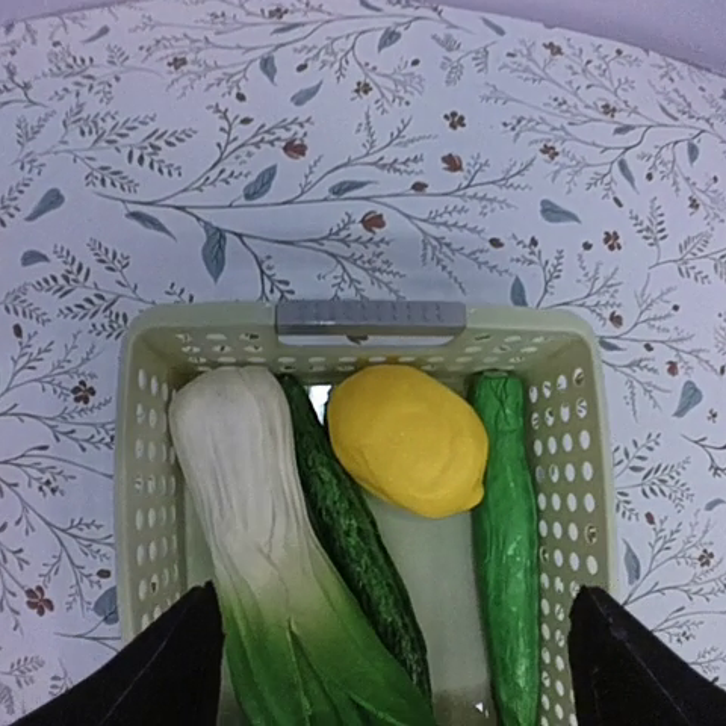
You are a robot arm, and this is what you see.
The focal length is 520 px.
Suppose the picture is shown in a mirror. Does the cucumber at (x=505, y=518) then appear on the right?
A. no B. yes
A
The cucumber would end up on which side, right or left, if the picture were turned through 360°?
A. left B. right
B
